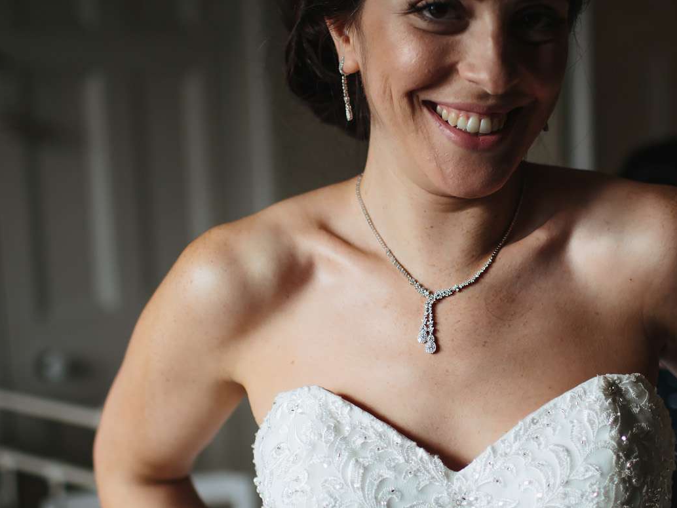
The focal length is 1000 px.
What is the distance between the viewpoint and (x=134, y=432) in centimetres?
103

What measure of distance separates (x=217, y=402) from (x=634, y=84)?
9.27 ft

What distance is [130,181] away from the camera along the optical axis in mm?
3252

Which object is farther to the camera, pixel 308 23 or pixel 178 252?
pixel 178 252

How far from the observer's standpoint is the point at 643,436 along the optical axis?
890mm

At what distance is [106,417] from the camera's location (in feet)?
3.51

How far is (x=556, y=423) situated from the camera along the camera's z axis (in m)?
0.89

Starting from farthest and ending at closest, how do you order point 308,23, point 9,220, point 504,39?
point 9,220 > point 308,23 > point 504,39

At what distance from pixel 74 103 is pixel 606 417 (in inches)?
99.2

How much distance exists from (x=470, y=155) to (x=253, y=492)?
5.02 ft

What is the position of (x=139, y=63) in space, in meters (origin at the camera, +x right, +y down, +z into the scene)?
(-0.63, -0.60, 3.29)

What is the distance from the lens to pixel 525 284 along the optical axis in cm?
94

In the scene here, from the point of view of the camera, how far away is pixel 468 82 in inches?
30.7

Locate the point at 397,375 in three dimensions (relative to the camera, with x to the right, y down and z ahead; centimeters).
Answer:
(6, 11, 93)

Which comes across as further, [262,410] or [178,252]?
[178,252]

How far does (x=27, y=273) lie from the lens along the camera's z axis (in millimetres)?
3046

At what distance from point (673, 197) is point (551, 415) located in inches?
9.3

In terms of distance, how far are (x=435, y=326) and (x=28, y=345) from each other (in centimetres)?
237

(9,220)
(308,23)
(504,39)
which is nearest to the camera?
(504,39)

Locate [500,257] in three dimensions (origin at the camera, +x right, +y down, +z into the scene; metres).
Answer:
(0.15, 0.00, 0.95)

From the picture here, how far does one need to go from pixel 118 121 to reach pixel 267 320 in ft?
7.81

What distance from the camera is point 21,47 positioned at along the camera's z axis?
9.93 ft
